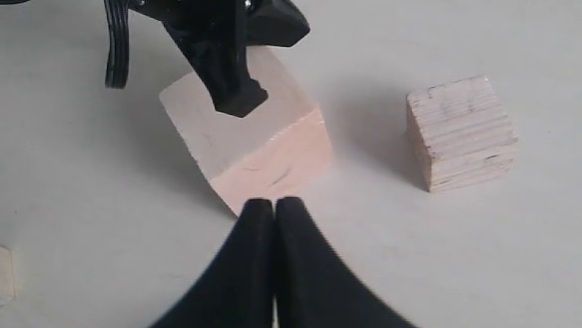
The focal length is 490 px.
How much does the wrist need to advance for the fingertips to be even with the smallest whitish cube near (x=461, y=134)?
A) 0.612 metres
B) 0.087 metres
C) 0.167 metres
D) 0.319 metres
C
Relative to the gripper, how far over to the left or right is the smallest whitish cube near (x=461, y=134)?
A) right by 0.116 metres
B) left by 0.116 metres
A
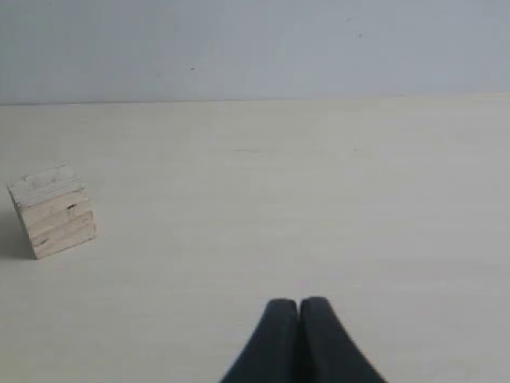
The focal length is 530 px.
How much does the wrist need to advance for the fingertips to be even with the smallest whitish cube?
A) 0.285 metres
B) 0.478 metres
A
Relative to the gripper, how far over to the left or right is the smallest whitish cube?
A) left by 0.184 metres
B) right by 0.184 metres
A
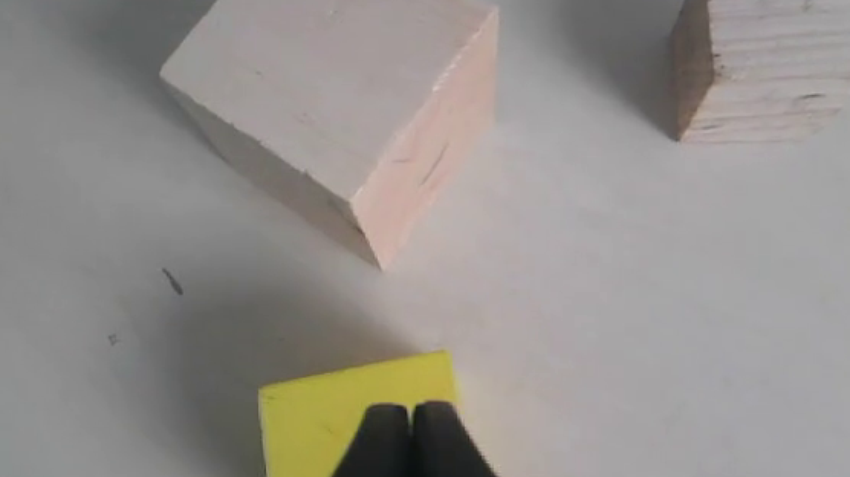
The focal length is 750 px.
How much does the wrist need to advance for the fingertips to be even with the yellow cube near (x=314, y=413)?
A) 0.282 metres
B) 0.054 metres
C) 0.093 metres
D) 0.162 metres
C
Relative to the gripper, how far over to the left or right is the yellow cube near (x=314, y=413)?
A) left by 0.026 metres
B) right by 0.026 metres
A
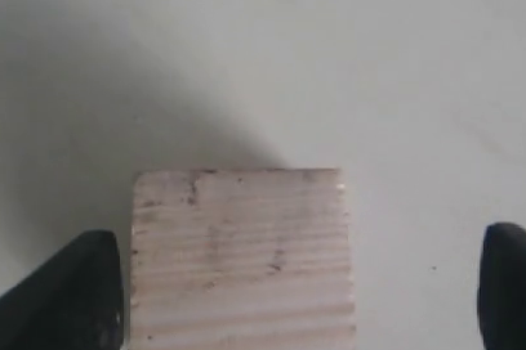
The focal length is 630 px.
How much does the wrist need to advance for the fingertips to be even with the grainy cube?
A) 0.021 metres
B) 0.005 metres
C) 0.042 metres
D) 0.010 metres
A
Relative to the gripper, how far over to the left or right is the grainy cube?
Left by 0.013 metres
